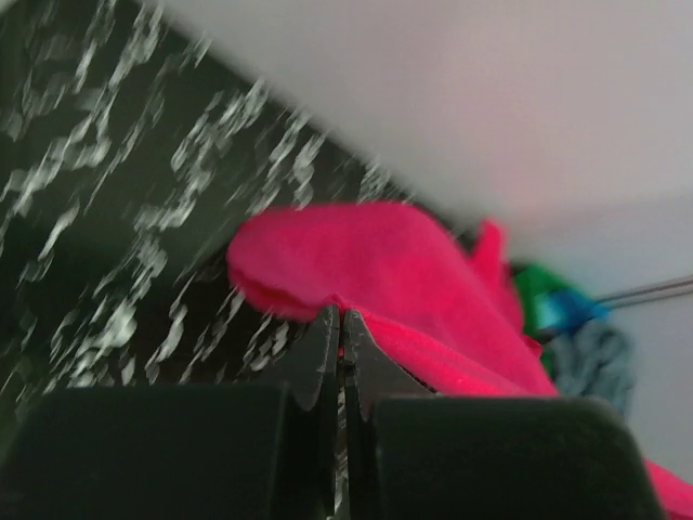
Estimate depth: the surface at (212, 112). In millimeters, please. 571 millimeters
The surface at (641, 194) vs the surface at (138, 365): is the first one farther from the camera? yep
Please tell me the depth of the surface at (572, 323) as seen from the camera. In millimeters, please. 860 millimeters
Judging from the image, how far is the surface at (138, 365) from the surface at (641, 194)? In millimeters, please. 778 millimeters
Find the depth of the surface at (286, 182). In millimeters, please. 615 millimeters
distance from camera to the surface at (578, 189)? In millimeters, please. 704 millimeters
How far is the surface at (286, 182) away from the surface at (393, 165)? In millimeters, please. 219 millimeters
